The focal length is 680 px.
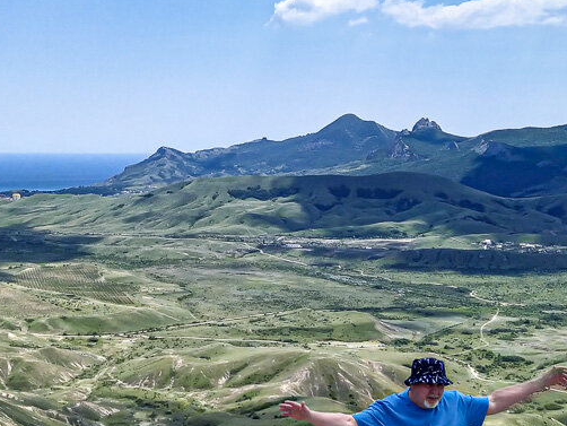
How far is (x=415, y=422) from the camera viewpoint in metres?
12.4

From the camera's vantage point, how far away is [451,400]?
1286 cm

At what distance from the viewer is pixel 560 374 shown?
41.6 feet

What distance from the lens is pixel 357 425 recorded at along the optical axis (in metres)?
12.4

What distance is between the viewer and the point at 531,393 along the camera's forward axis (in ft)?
40.9

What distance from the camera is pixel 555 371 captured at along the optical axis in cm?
1270

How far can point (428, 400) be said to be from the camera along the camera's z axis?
12.3m
